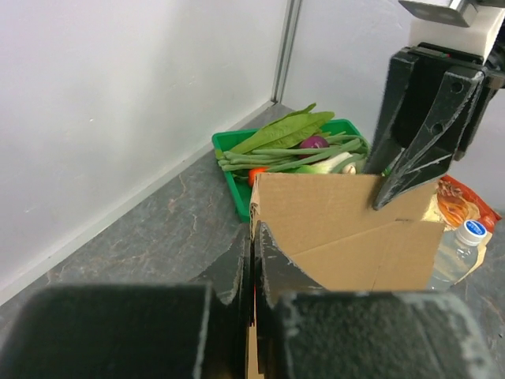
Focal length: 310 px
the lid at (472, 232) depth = 40.7 cm.
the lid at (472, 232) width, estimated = 3.5 cm.
